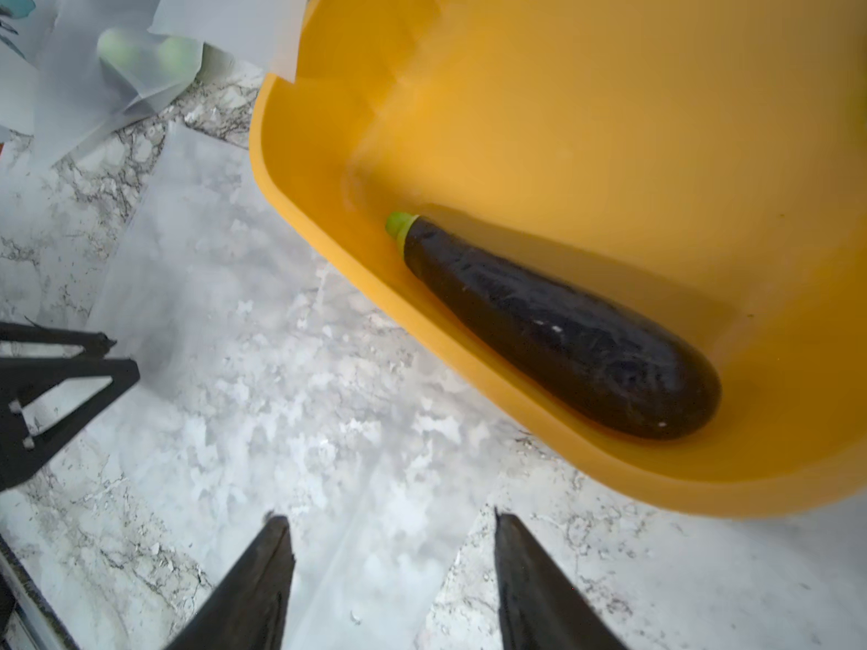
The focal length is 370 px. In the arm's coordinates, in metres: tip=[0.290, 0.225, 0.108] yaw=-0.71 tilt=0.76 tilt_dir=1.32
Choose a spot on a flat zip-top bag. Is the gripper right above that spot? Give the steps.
Flat zip-top bag: at (222, 287)
Spot straight below the gripper: (462, 478)
Gap right in the image ≈ -0.171 m
Gap up in the image ≈ 0.111 m
Image right, in the arm's axes = (cos(yaw), sin(yaw)) = (cos(-0.71), sin(-0.71)) = (0.758, -0.652)
Image up, in the arm's axes = (-sin(yaw), cos(yaw)) = (0.652, 0.758)
Move = gap right · image right + gap up · image up = -0.171 · (0.758, -0.652) + 0.111 · (0.652, 0.758) = (-0.057, 0.196) m
New position = tip + move = (0.290, 0.225) + (-0.057, 0.196) = (0.233, 0.421) m
Length of the move = √((-0.057)² + 0.196²) = 0.204 m
Lined up (within 0.02 m)? 0.204 ≥ 0.02, so no
